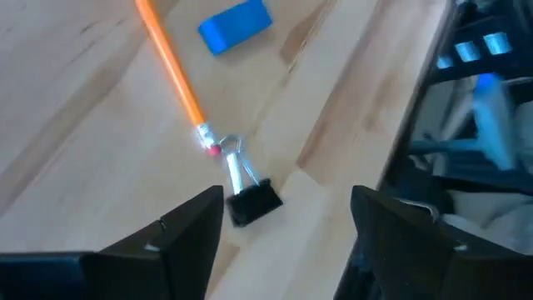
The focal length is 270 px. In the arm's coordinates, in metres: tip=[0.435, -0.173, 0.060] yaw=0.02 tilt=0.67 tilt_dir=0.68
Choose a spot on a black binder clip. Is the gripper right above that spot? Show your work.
Black binder clip: at (253, 202)
Where the gripper would land: (220, 186)
Offset right in the picture ~ 0.019 m
Offset up in the picture ~ -0.010 m
Picture right, in the arm's axes = (cos(yaw), sin(yaw)) = (cos(0.02), sin(0.02)) = (1.000, 0.020)
Picture up, in the arm's axes = (-sin(yaw), cos(yaw)) = (-0.020, 1.000)
Move = offset right * picture right + offset up * picture up = 0.019 * (1.000, 0.020) + (-0.010) * (-0.020, 1.000) = (0.019, -0.010) m
New position = tip + move = (0.435, -0.173) + (0.019, -0.010) = (0.454, -0.183) m
Distance to move = sqrt(0.019**2 + (-0.010)**2) = 0.021 m
Lined up (within 0.02 m)? 0.021 >= 0.02, so no
